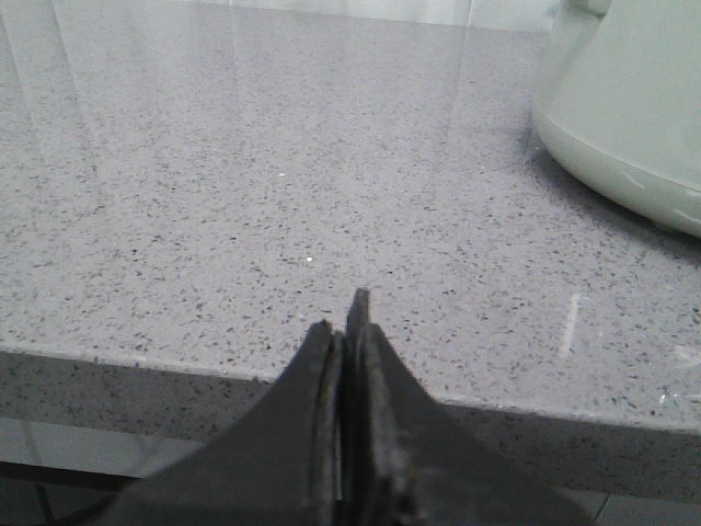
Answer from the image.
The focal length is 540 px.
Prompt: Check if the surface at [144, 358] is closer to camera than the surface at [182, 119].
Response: yes

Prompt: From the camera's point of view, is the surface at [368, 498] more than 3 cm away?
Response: yes

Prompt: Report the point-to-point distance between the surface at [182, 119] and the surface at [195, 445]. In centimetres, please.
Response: 24.1 cm

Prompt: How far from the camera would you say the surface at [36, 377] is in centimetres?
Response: 18.9 cm

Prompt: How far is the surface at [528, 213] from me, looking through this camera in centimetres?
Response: 29.0 cm

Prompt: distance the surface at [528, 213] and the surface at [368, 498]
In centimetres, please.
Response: 24.1 cm

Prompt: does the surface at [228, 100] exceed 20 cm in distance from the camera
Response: yes

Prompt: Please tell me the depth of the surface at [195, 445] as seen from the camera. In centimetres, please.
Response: 20.8 cm

